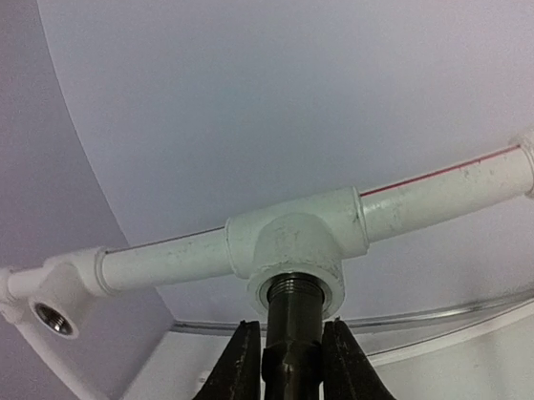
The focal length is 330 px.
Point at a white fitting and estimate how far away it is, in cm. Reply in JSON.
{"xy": [295, 242], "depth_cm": 12.4}
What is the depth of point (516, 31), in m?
0.34
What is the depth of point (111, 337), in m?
0.55
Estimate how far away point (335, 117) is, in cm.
45.2
